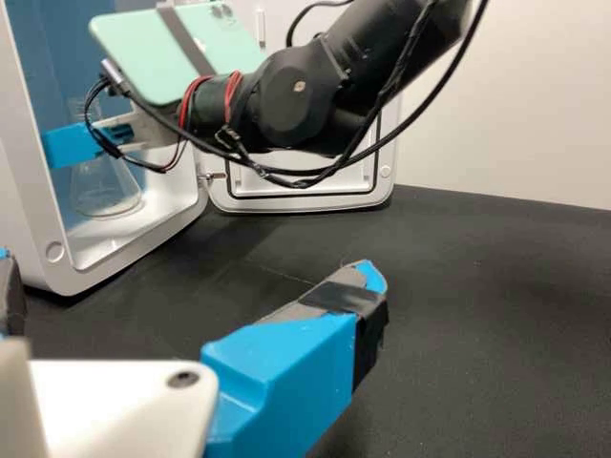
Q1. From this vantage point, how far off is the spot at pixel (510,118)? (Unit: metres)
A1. 0.645 metres

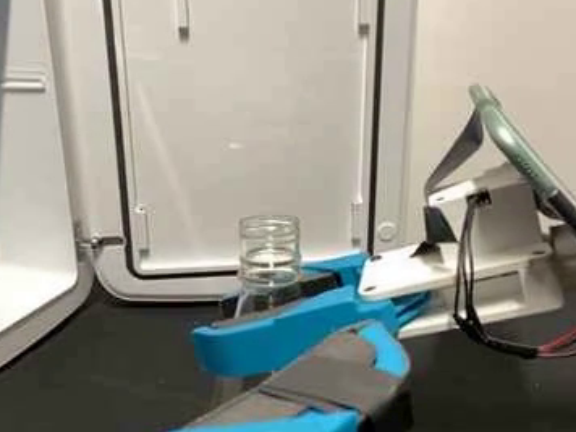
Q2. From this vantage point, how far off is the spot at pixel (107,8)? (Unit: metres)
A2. 0.546 metres

